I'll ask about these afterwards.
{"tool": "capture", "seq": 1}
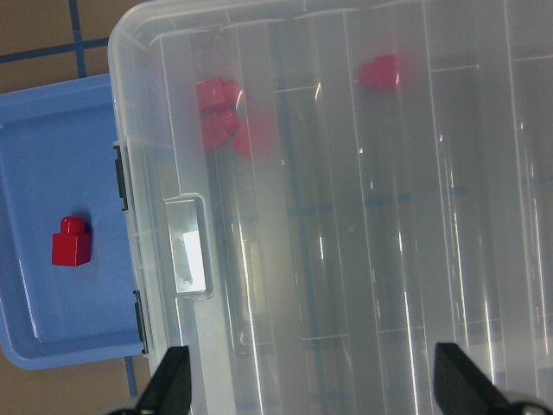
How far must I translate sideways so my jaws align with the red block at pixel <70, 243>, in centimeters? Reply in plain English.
26.2 centimetres left to line up with the red block at pixel <70, 243>.
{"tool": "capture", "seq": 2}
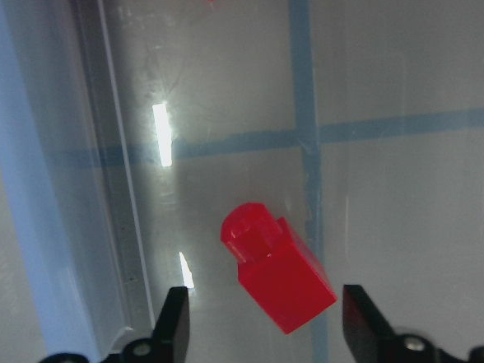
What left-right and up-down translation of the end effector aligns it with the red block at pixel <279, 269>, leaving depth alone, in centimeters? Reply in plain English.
The offset is 0.8 centimetres right and 0.9 centimetres up.
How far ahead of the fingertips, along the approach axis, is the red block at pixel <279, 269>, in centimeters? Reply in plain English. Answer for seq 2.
It's 1.5 centimetres.
